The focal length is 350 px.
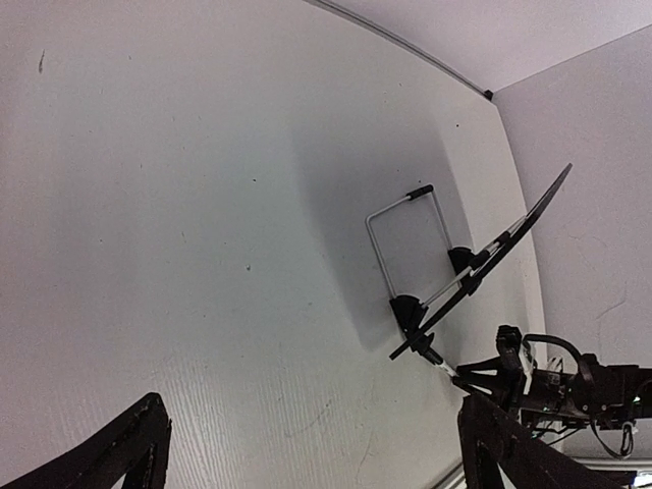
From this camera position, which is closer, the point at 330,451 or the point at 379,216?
the point at 330,451

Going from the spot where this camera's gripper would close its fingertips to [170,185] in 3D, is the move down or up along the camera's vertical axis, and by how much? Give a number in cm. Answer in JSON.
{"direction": "up", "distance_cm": 9.5}

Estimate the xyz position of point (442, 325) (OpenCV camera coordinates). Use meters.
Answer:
(0.171, 0.119, 0.444)

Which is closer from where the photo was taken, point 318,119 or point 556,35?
point 318,119

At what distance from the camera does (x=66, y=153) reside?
0.702 feet

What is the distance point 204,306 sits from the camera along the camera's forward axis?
261mm

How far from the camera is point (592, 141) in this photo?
0.647 metres

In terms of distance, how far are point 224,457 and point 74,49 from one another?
376mm

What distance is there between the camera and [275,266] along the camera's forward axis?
30.9 centimetres

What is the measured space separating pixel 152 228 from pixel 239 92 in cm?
16.7

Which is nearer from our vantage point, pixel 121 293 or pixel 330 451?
pixel 121 293

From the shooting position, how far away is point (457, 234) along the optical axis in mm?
514

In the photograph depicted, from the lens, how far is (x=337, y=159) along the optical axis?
0.385 meters

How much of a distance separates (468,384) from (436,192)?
11.16 inches

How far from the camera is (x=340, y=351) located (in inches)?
13.09

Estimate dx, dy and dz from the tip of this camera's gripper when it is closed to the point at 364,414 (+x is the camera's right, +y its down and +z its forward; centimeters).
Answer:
(4.9, 13.4, 23.9)

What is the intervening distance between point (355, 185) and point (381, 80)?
0.208 m

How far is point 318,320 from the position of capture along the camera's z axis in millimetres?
324

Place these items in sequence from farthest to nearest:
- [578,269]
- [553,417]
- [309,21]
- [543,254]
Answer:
[543,254], [578,269], [309,21], [553,417]

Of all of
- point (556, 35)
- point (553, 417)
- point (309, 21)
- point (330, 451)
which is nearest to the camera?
point (330, 451)

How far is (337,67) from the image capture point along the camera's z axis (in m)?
0.427

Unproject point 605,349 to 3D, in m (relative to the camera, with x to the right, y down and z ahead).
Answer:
(0.705, 0.272, 0.614)

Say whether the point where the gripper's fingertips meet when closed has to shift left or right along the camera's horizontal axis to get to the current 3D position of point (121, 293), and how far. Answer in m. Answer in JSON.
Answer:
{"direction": "left", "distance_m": 0.143}

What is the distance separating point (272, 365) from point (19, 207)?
0.792 feet

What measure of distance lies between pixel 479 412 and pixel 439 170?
49.0 cm

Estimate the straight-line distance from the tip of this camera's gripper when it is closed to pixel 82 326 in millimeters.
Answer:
198

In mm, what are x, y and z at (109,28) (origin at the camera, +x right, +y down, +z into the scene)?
(-198, -200, 247)
